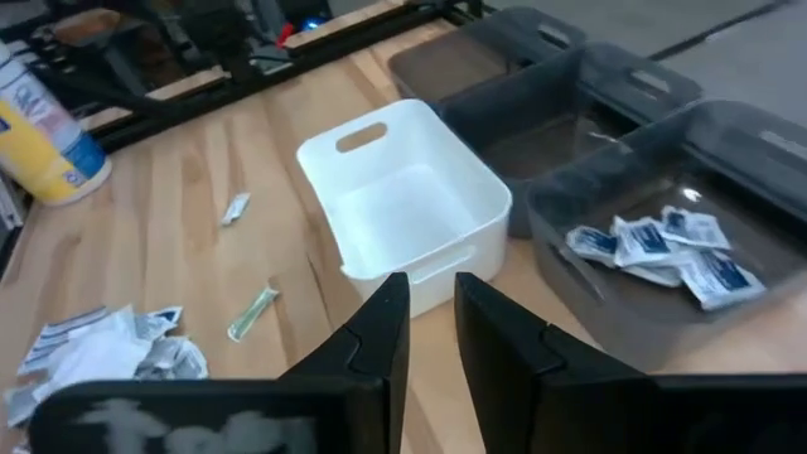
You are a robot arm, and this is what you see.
Should someone who says the green sachet at (252, 313) appears right of the gripper in the wrist camera view be corrected?
[1] no [2] yes
[2] yes
Suppose a haze effect is added that grows stronger toward the top of the picture; which of the stray packet at (235, 208) or the green sachet at (252, 313) looks hazier?
[1] the stray packet [2] the green sachet
[1] the stray packet
